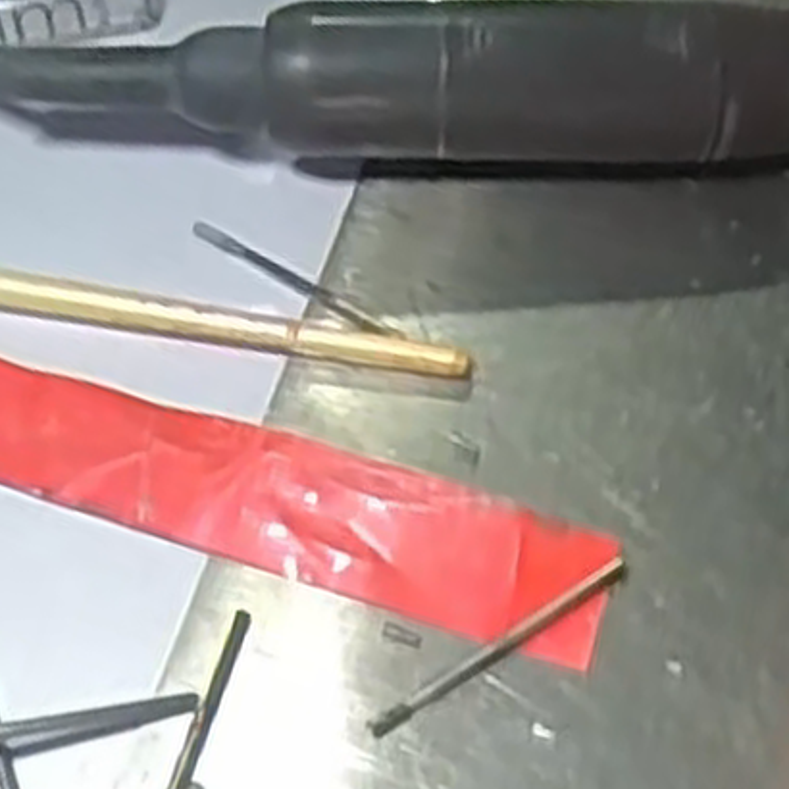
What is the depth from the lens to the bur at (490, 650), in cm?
21.0
